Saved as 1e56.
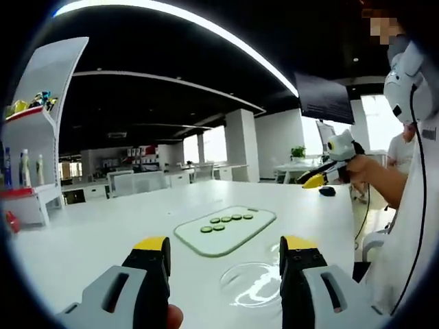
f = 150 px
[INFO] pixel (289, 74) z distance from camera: 8.5 feet
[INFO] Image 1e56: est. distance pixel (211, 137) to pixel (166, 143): 6.5 feet
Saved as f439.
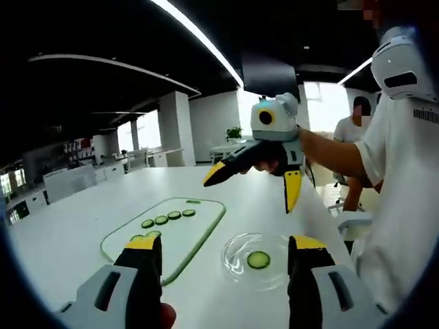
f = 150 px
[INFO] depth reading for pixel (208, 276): 0.5 feet
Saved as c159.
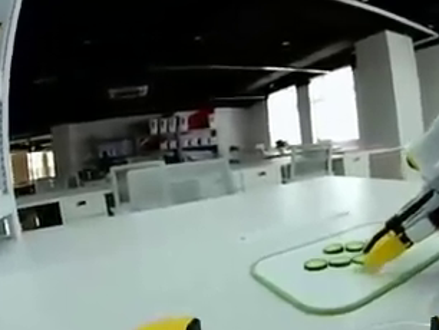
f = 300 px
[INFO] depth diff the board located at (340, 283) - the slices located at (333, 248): -0.4 feet
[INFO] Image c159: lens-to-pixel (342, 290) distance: 1.0 feet
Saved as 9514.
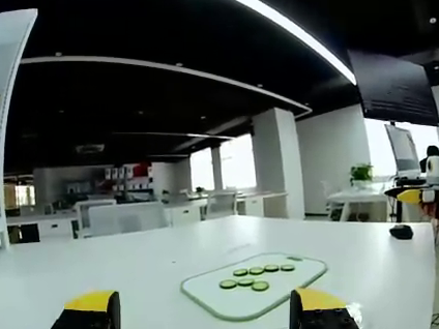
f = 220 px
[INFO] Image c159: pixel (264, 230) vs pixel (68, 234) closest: Pixel (264, 230)
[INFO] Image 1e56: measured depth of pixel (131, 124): 14.2 feet
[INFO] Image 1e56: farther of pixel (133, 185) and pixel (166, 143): Pixel (166, 143)
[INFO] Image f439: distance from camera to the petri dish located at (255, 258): 0.6 feet
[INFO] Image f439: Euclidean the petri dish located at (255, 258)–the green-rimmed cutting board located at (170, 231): 0.6 feet
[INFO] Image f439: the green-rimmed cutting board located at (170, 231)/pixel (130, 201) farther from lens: Pixel (130, 201)
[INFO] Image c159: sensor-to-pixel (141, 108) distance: 20.4 feet
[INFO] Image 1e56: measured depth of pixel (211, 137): 19.3 feet
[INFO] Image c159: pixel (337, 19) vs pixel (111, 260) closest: Pixel (111, 260)
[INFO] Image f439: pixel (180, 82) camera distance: 11.4 feet
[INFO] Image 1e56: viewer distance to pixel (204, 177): 9.8 feet
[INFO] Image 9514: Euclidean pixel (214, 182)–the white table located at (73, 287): 18.2 feet
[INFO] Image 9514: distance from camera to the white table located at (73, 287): 1.1 feet
